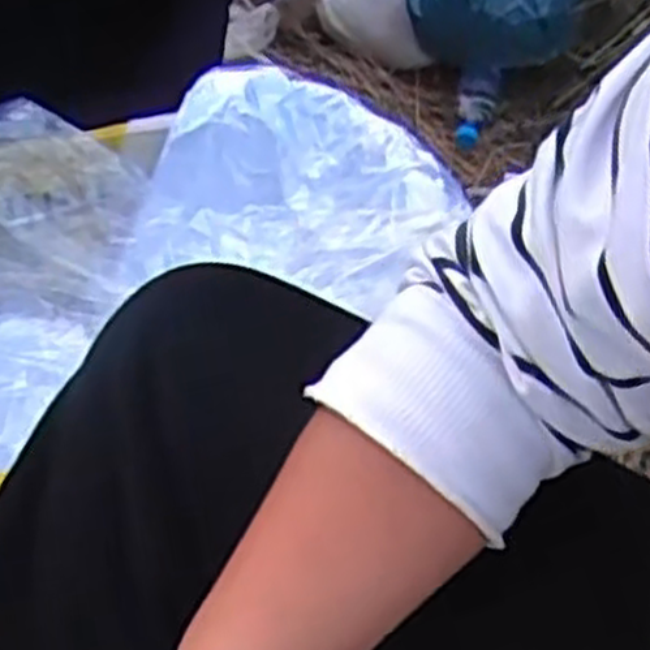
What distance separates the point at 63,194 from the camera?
840mm

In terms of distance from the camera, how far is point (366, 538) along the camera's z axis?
35.8 cm

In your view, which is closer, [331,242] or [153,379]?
[153,379]

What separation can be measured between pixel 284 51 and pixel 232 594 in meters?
1.234

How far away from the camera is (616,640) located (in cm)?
50.2

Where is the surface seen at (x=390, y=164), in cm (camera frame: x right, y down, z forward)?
(5.3, -13.4, 87.2)

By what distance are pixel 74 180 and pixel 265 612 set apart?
0.572 meters

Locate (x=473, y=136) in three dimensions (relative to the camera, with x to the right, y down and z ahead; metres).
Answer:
(0.200, -0.259, 1.440)

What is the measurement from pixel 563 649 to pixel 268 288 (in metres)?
0.228

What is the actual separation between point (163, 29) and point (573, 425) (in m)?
0.950

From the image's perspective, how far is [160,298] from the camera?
51.3 cm

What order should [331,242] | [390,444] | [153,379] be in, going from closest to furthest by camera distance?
[390,444] → [153,379] → [331,242]

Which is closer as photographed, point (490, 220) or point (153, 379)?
point (490, 220)

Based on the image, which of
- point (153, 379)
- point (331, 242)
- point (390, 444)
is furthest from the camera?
point (331, 242)

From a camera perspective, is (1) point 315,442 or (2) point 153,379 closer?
(1) point 315,442

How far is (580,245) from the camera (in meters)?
0.325

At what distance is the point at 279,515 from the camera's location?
371mm

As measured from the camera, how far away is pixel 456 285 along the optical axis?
15.10 inches

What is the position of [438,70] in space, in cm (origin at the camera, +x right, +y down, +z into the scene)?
(16.3, -37.4, 154.3)

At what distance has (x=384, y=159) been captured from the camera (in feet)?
2.873

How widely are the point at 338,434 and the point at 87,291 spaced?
502 millimetres

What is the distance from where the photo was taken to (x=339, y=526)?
0.358m

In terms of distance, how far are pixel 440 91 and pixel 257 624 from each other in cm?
129.1
